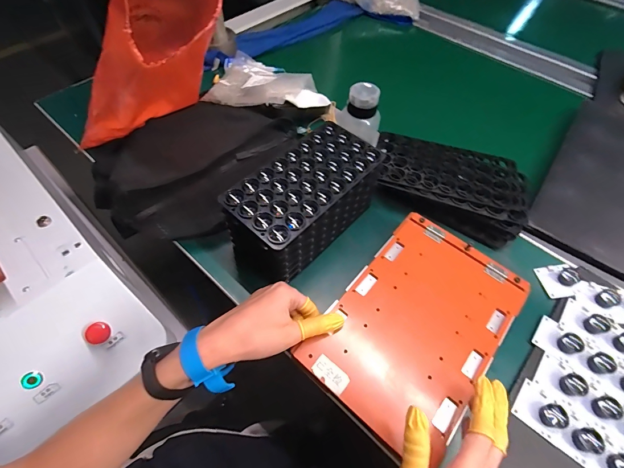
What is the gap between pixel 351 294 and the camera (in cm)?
36.8

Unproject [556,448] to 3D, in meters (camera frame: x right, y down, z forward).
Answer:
(0.247, 0.217, 0.319)

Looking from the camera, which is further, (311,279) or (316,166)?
(311,279)

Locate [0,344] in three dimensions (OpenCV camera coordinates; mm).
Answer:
(-390, 139, 396)

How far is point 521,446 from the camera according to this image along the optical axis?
0.32 m

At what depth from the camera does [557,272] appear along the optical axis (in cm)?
42.3

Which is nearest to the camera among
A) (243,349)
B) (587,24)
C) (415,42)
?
(243,349)

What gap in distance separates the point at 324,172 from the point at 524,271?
1.007 ft

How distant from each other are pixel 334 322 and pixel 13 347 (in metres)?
0.41

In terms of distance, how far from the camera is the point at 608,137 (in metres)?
0.57

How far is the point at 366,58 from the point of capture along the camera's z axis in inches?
35.92

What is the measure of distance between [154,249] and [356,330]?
2.736 ft

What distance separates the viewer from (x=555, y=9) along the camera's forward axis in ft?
3.43

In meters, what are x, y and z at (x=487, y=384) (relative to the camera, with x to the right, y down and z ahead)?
(0.154, 0.133, 0.279)

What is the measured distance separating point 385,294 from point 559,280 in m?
0.25

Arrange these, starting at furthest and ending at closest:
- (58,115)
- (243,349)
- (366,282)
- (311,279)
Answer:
1. (58,115)
2. (311,279)
3. (366,282)
4. (243,349)

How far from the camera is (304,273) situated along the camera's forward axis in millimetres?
427

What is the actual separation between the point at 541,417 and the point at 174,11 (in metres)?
0.72

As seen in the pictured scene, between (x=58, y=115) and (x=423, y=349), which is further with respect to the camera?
(x=58, y=115)

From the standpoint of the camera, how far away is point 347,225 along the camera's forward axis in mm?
463

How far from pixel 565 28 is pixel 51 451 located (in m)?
1.62

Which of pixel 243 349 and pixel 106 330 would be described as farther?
pixel 106 330

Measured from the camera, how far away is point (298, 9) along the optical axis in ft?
2.77
